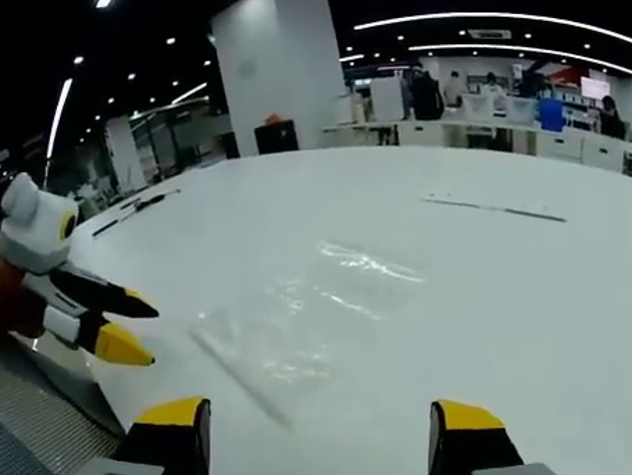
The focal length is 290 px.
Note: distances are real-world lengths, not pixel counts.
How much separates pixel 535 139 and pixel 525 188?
68.13 inches

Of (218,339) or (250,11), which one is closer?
(218,339)

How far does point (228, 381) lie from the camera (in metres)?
0.229

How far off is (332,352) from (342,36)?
5327mm

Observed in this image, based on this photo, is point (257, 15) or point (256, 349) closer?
point (256, 349)

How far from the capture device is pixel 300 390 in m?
0.212

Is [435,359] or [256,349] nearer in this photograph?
[435,359]

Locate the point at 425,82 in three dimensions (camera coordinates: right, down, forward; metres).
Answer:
(0.857, -1.243, 1.980)

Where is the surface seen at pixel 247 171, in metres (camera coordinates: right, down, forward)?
(-0.287, -0.282, 1.202)

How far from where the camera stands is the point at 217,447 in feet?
0.547

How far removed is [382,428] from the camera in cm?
16.8

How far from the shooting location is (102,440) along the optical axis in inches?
6.37

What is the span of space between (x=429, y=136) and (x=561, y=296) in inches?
82.20

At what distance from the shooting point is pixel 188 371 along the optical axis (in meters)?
0.244

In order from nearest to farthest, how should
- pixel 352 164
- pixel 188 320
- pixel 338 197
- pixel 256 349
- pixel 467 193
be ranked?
1. pixel 256 349
2. pixel 188 320
3. pixel 467 193
4. pixel 338 197
5. pixel 352 164

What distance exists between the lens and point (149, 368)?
0.250 metres

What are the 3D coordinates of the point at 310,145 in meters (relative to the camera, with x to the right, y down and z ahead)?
(-0.049, -0.818, 2.511)

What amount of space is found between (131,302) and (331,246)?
0.934 ft

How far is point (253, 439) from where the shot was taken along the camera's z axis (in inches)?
6.81

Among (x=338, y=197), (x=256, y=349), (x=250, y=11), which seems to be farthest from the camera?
(x=250, y=11)

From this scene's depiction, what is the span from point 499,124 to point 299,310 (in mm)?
2204

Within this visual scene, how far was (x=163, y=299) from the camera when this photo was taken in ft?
1.227

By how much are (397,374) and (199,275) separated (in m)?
0.328
